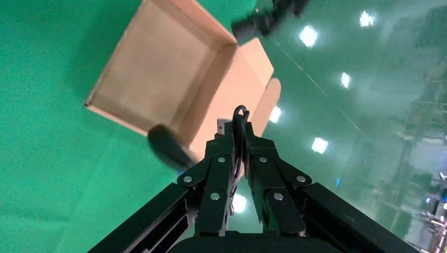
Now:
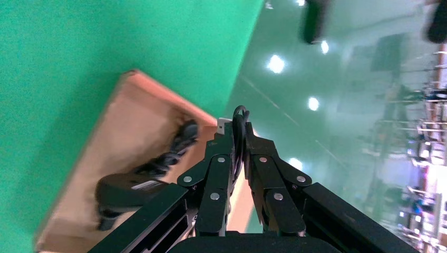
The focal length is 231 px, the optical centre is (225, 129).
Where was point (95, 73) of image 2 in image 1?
out of view
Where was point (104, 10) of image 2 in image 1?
out of view
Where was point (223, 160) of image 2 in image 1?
on the gripper
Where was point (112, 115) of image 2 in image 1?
[152, 13]
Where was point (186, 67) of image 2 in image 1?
out of view
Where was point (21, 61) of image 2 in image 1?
out of view
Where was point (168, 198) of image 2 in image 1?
on the gripper
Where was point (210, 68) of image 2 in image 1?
out of view
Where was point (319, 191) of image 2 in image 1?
on the gripper
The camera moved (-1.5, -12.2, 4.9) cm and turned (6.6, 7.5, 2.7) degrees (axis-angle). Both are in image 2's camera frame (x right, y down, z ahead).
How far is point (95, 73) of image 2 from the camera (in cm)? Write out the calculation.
In image 1: out of view, so can't triangulate
Depth ≈ 31.9 cm
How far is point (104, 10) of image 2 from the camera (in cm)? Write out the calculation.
In image 1: out of view, so can't triangulate
Depth ≈ 32.1 cm
